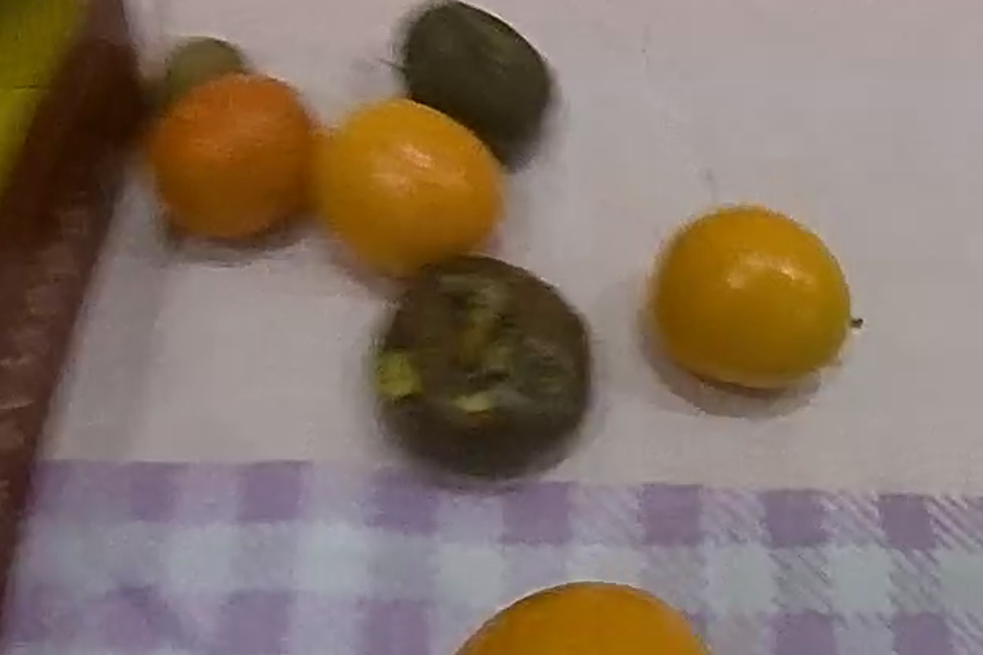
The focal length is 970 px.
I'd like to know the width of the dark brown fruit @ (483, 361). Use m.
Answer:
Around 0.041 m, I'd say.
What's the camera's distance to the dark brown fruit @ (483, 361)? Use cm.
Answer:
It's 17.2 cm away.
